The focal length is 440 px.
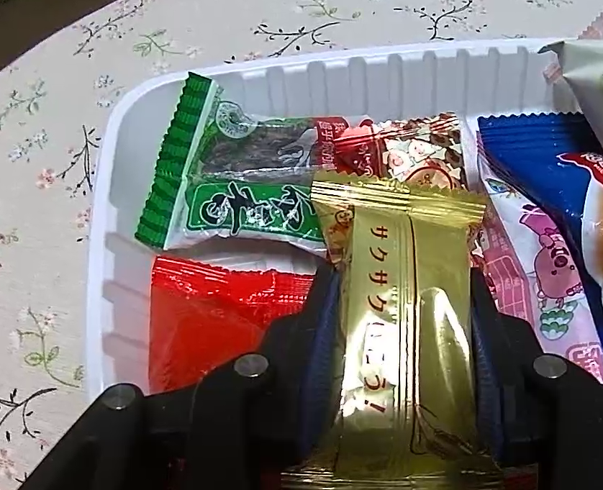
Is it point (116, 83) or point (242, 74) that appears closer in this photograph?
point (242, 74)

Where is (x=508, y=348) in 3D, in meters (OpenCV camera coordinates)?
(0.041, 0.023, 0.083)

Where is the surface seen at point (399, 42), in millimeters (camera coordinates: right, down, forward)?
(43, -93, 185)

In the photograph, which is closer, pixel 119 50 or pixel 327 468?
pixel 327 468

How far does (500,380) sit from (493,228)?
0.174 feet

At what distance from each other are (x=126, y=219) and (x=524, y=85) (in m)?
0.147

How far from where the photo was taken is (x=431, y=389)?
0.089 metres

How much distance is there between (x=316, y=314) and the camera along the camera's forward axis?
9.8cm

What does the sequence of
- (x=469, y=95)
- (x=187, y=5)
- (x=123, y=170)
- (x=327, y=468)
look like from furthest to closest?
(x=187, y=5), (x=469, y=95), (x=123, y=170), (x=327, y=468)

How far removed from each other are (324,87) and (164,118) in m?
0.054

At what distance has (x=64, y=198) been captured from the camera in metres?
0.149

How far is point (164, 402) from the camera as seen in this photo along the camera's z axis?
84 millimetres

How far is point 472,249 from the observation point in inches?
4.42

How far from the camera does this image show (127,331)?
10.5cm

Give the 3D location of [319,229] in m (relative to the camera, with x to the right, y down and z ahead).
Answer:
(0.005, -0.004, 0.125)

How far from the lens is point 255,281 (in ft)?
0.409

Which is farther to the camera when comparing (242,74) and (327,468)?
(242,74)

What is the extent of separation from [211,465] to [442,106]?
137mm

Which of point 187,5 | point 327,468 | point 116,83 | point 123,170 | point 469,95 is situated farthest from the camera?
point 187,5

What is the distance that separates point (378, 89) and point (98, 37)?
6.05 inches

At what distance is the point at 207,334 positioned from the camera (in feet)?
0.373

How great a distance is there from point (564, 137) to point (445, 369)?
3.42 inches

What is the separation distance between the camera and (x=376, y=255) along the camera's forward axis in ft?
0.346
